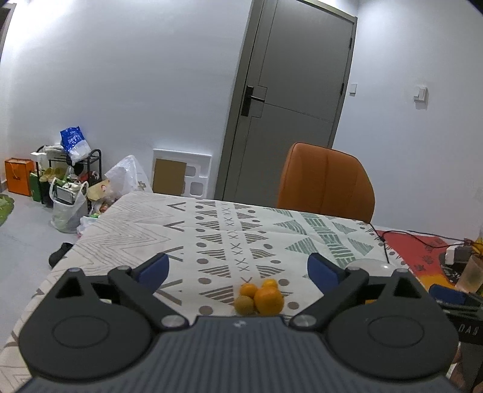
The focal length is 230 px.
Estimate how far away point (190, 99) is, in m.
1.51
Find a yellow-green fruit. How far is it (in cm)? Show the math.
Pixel: (244, 304)
Opposite edges: (233, 305), (254, 305)
Size in the image = 254 - 233 = 21 px
Physical size: about 2.6 cm
Depth = focal length * physical size / size in the image = 230 * 2.6 / 21 = 28.5 cm
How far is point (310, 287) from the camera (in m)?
0.33
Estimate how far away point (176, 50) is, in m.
1.33
